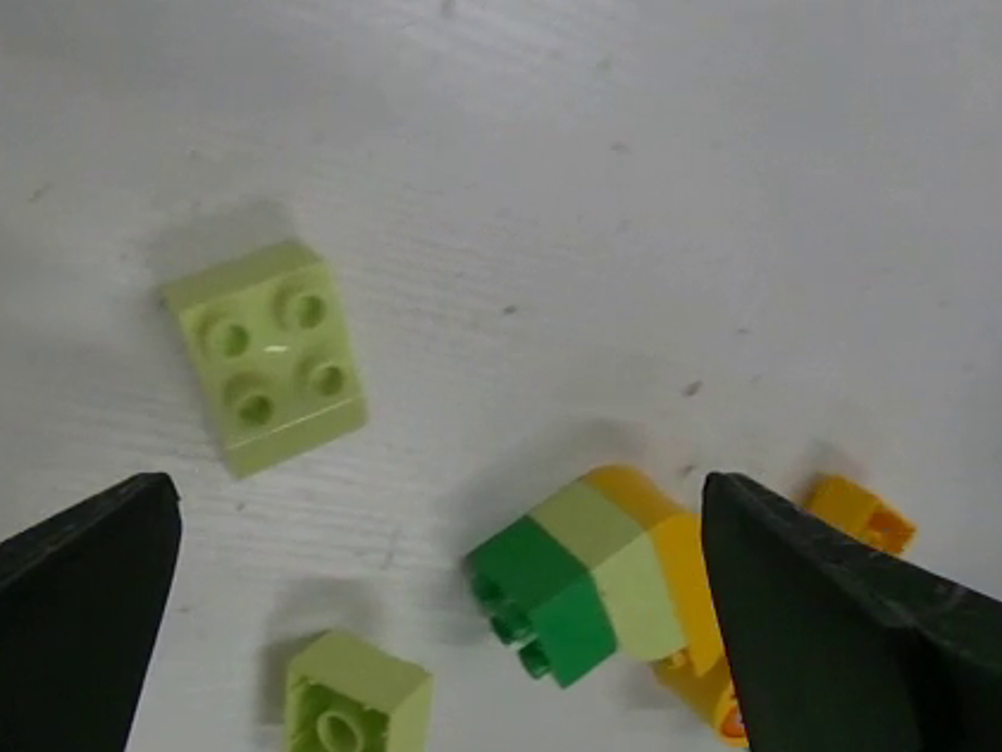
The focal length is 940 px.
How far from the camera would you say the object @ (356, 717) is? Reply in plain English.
The object @ (356, 717) has a depth from the camera of 22.7 cm.

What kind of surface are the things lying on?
A white, slightly marked flat surface

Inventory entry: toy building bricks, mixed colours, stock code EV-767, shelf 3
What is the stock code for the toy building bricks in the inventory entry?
The stock code is EV-767.

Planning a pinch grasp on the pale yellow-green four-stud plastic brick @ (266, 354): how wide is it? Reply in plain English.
The real width of the pale yellow-green four-stud plastic brick @ (266, 354) is roughly 3.1 cm.

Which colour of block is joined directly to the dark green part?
A pale yellow-green one

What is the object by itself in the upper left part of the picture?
A pale yellow-green toy brick

